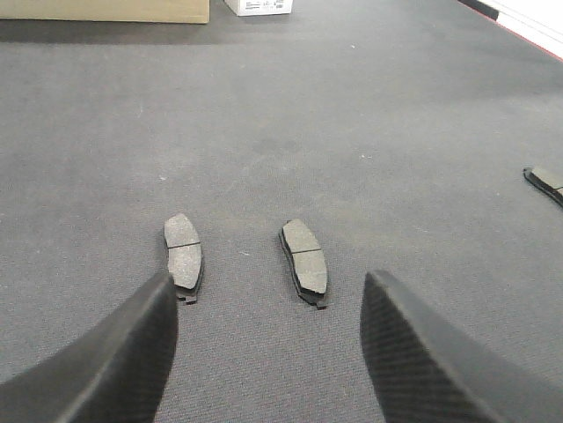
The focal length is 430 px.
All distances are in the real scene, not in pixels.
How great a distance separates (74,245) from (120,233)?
0.05m

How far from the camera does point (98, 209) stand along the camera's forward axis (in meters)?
0.49

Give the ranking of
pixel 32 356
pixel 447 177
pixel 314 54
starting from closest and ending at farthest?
1. pixel 32 356
2. pixel 447 177
3. pixel 314 54

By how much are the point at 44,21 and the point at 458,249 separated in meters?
0.90

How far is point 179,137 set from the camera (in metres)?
0.61

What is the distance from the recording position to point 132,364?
8.8 centimetres

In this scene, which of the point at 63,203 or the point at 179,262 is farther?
the point at 63,203

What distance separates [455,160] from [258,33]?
53.6cm

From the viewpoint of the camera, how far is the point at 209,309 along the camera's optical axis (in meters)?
0.40

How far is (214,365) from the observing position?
0.36 meters

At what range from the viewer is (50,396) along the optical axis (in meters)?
0.07

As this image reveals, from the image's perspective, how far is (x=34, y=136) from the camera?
588 millimetres

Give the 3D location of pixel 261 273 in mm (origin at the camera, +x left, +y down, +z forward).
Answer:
(8, 82, 435)

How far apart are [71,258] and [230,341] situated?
7.17 inches

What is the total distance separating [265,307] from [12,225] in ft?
0.92

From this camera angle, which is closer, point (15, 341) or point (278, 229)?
point (15, 341)

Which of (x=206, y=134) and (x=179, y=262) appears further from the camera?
(x=206, y=134)

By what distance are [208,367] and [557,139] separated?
2.129ft

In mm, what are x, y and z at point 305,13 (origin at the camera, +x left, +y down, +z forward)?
(-91, -447, 1089)

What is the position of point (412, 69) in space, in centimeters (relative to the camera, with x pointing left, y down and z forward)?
(-28.7, -24.7, 87.3)

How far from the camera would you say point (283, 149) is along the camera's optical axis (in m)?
0.61

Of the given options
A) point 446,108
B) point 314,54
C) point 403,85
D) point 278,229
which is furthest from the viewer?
point 314,54

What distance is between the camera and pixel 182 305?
15.74 inches
